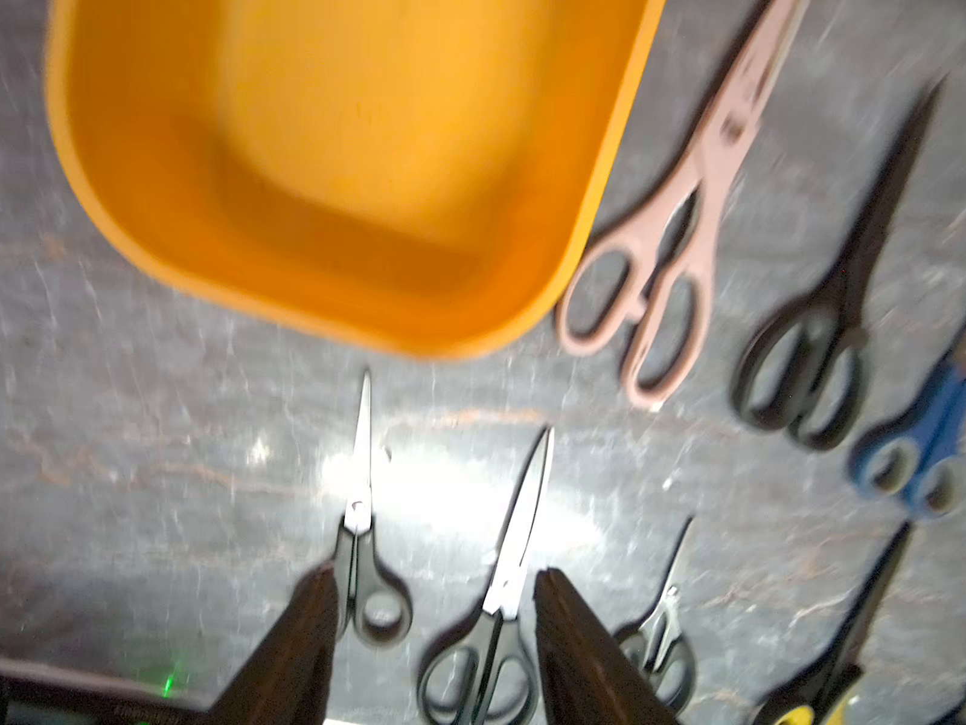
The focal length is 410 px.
remaining TCP advance to the dark blue scissors at pixel <905, 459>?
Answer: ~11.1 cm
Q: lateral offset of the black scissors at pixel <824, 315> from the end effector's fingertips.
Answer: Right: 19.2 cm
How far across, left or right, is the dark blue scissors at pixel <905, 459> from the jaws?
Answer: Right: 25.6 cm
Does the TCP fall short of the black scissors at pixel <824, 315> after 8 cm along its heading?
Answer: Yes
